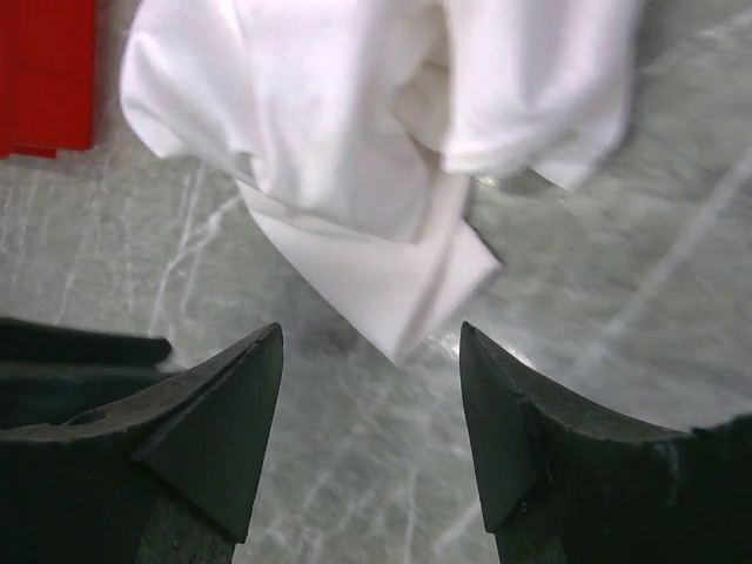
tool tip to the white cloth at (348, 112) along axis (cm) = 8.6
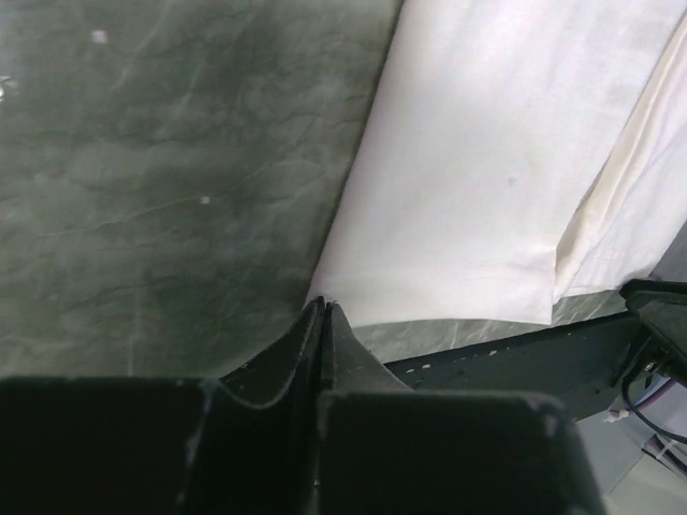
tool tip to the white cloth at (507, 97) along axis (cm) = 5.7
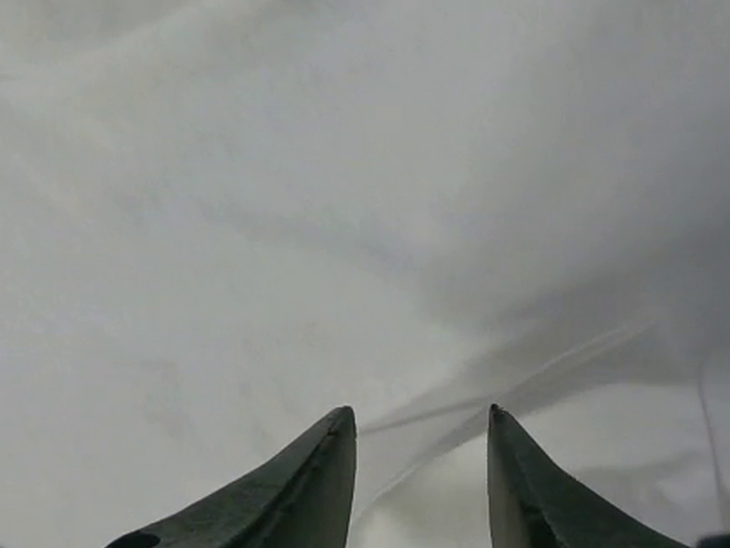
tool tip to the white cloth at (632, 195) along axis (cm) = 4.2
